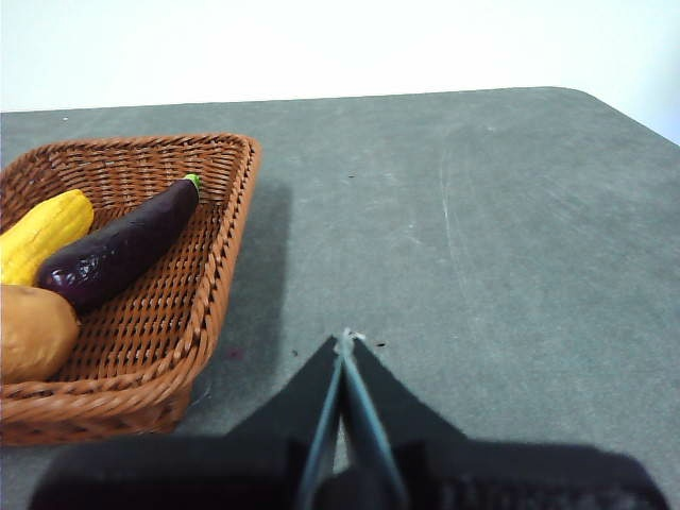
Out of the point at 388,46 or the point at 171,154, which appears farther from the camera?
the point at 388,46

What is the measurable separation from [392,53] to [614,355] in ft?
1.779

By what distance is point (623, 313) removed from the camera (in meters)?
0.315

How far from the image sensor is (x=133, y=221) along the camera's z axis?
323 millimetres

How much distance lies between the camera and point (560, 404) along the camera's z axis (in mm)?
257

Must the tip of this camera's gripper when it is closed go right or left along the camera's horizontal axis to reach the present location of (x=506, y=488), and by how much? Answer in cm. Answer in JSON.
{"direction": "right", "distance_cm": 1.7}

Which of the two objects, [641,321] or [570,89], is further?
[570,89]

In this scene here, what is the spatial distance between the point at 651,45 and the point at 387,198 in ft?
1.757

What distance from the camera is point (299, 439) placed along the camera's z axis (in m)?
0.076

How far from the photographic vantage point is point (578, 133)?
0.583 meters

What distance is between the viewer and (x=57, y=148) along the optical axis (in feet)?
1.291

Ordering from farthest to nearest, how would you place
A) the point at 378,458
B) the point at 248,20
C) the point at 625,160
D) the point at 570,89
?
1. the point at 570,89
2. the point at 248,20
3. the point at 625,160
4. the point at 378,458

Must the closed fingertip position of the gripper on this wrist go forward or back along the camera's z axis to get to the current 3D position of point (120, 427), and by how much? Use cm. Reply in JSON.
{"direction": "forward", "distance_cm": 8.0}

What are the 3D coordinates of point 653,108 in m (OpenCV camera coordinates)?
(0.482, -0.229, 0.758)

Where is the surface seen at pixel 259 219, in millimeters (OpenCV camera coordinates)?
(-79, -30, 424)

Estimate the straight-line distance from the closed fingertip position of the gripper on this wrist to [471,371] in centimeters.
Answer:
16.5

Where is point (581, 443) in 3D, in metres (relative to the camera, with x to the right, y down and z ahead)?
(0.115, 0.094, 0.238)

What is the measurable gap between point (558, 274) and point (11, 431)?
34.1 cm

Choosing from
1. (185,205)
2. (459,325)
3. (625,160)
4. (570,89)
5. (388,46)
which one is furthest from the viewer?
(570,89)

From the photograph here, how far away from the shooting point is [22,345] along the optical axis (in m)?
0.223

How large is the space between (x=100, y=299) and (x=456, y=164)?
1.217ft

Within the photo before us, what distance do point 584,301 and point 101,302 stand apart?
1.019ft

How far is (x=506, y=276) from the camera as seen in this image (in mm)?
350

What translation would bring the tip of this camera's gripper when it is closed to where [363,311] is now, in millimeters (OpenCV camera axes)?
(10, 13, 187)

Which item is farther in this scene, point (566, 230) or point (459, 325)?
point (566, 230)

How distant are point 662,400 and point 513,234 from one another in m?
0.171

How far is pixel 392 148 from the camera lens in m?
0.557
